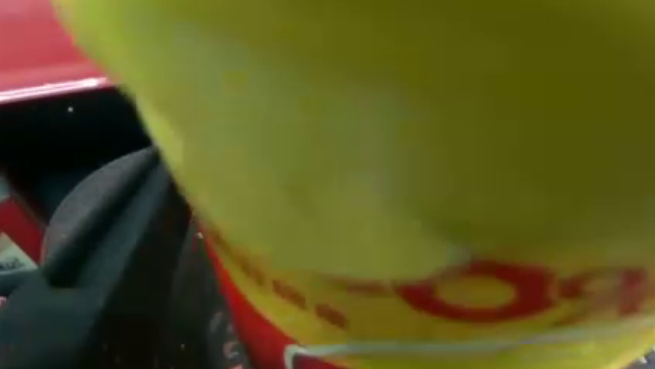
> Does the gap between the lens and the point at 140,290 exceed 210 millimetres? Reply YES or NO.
NO
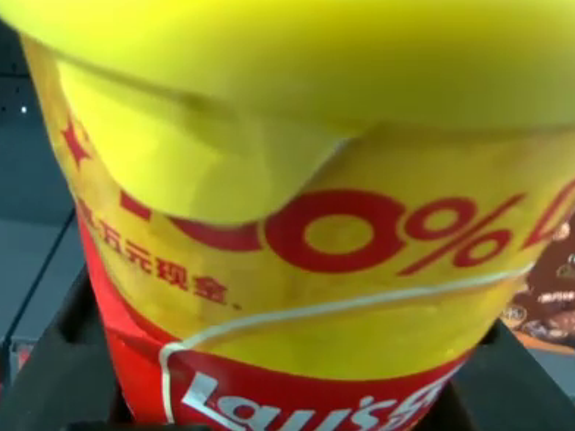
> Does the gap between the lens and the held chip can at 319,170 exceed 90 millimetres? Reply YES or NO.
NO
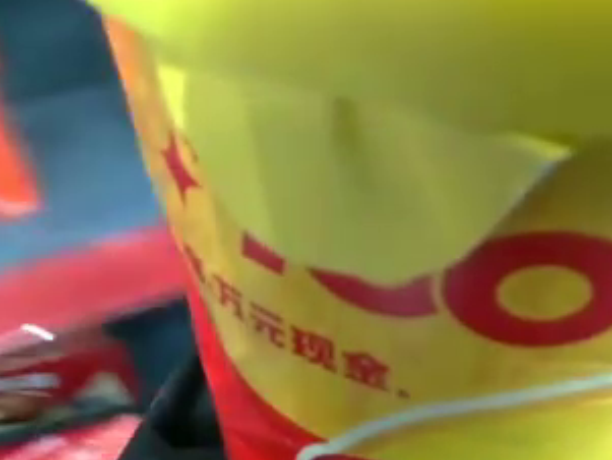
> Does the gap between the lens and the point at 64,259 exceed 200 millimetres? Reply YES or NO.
YES
